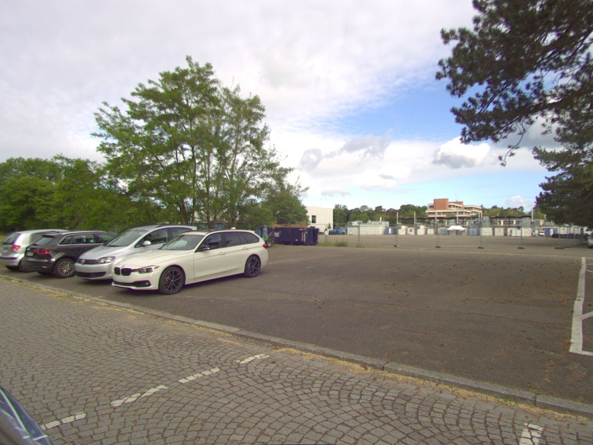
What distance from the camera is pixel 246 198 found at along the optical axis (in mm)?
23824

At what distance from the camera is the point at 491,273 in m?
10.8

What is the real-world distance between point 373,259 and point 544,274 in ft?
21.5

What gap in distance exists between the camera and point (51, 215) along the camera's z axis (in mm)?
72706

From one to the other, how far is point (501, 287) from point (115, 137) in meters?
16.1

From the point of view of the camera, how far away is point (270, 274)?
11694 mm

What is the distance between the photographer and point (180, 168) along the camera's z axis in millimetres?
17736

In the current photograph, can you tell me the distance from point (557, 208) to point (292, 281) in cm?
3803

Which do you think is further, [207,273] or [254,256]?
[254,256]

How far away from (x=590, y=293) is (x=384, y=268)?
5.69 meters

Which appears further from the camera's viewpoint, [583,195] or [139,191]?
[583,195]

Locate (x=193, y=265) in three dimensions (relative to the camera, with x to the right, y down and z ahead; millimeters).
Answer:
(-2555, 1027, 9197)

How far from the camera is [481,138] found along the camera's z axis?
10.8 meters

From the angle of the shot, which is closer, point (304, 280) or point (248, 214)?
point (304, 280)

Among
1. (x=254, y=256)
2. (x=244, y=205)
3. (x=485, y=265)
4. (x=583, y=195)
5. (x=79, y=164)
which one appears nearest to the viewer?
(x=254, y=256)

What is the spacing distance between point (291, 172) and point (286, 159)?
3620 millimetres

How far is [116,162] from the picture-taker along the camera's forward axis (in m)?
18.6

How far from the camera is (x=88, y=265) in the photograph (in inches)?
397

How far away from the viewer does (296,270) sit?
1267cm

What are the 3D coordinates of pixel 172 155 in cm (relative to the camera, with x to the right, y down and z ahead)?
(-681, -357, 2040)

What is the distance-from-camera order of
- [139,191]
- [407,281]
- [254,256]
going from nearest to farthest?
[407,281] → [254,256] → [139,191]

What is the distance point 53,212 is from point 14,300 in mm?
65753

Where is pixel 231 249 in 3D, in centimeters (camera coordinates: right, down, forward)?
(-181, 72, 1035)
